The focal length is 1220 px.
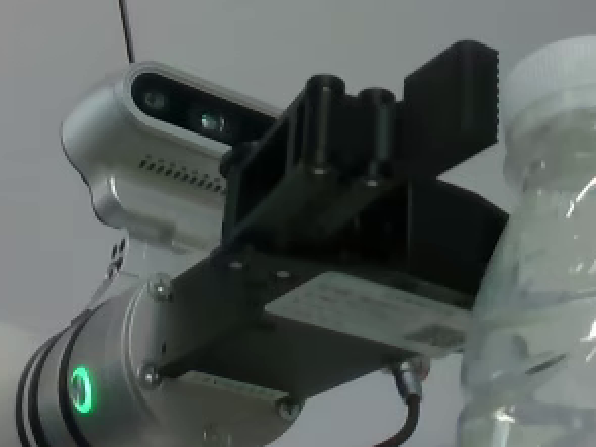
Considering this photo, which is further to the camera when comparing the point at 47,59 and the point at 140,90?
the point at 47,59

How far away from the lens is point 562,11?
0.800 m

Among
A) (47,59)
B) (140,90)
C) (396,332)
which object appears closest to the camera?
(396,332)

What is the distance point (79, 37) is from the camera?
75.0 centimetres

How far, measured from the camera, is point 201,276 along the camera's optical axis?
293 millimetres

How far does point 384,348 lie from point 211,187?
136mm

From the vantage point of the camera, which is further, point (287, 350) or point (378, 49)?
point (378, 49)

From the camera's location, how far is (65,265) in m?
0.774

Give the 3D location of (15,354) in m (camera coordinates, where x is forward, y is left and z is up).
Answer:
(0.508, 0.114, -0.053)

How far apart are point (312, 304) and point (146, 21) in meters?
0.533

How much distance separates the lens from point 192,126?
38.7 cm

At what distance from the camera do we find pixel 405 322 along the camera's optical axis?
0.255 metres

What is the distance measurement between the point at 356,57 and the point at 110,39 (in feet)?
0.506

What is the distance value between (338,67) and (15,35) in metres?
0.198

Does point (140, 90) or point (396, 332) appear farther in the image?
point (140, 90)

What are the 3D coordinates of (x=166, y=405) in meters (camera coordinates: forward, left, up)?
(0.319, 0.033, -0.047)

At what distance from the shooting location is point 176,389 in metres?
0.318

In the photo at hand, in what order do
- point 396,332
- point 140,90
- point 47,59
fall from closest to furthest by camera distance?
point 396,332, point 140,90, point 47,59

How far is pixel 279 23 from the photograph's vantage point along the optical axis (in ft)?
2.519

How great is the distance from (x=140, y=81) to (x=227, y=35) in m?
0.386

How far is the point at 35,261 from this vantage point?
77.0 centimetres

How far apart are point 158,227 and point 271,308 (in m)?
0.146

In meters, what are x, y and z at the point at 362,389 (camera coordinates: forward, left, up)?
(0.827, -0.044, -0.112)
